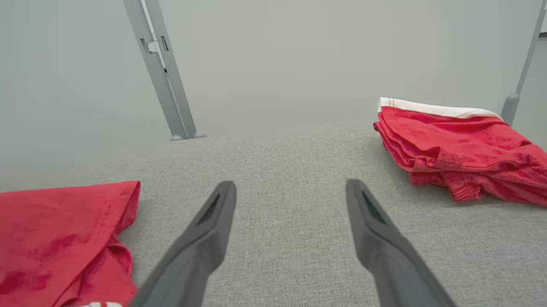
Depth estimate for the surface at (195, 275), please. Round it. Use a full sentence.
The distance from the camera to the surface at (195, 275) comes out to 7 cm.
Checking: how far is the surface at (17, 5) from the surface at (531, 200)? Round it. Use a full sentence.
The actual distance between the surface at (17, 5) and the surface at (531, 200) is close to 101 cm.
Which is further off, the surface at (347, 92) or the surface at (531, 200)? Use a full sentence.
Between the surface at (347, 92) and the surface at (531, 200), the more distant from the lens is the surface at (347, 92).
